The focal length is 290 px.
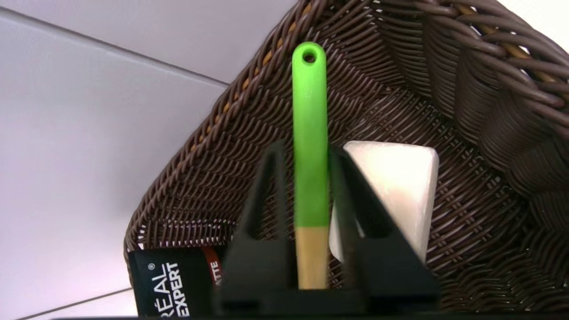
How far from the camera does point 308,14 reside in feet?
0.468

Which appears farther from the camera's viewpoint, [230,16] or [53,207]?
[53,207]

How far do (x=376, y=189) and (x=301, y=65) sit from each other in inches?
3.86

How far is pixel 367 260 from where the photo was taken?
79 millimetres

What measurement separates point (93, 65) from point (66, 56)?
0.40 inches

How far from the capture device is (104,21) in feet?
0.386

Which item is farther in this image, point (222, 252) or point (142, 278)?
point (222, 252)

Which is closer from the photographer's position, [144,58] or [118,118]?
[144,58]

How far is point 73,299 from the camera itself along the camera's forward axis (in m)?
0.379

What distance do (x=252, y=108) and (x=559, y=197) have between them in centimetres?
15.8

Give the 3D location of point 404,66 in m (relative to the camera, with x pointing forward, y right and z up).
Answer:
(0.173, 0.073, 0.058)

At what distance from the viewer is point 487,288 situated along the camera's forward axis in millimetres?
154

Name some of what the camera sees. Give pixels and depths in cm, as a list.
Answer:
- white soap bar [399, 190]: 17.1 cm
- black tube [173, 284]: 17.2 cm
- yellow spoon [310, 133]: 12.2 cm

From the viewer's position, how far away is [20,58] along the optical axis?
0.116 meters

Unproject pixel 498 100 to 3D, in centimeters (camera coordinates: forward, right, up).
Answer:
(11.1, 8.4, 2.4)

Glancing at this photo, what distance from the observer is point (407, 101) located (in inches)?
7.92

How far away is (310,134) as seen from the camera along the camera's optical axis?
0.122m

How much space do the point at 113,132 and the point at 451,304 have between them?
0.222 metres
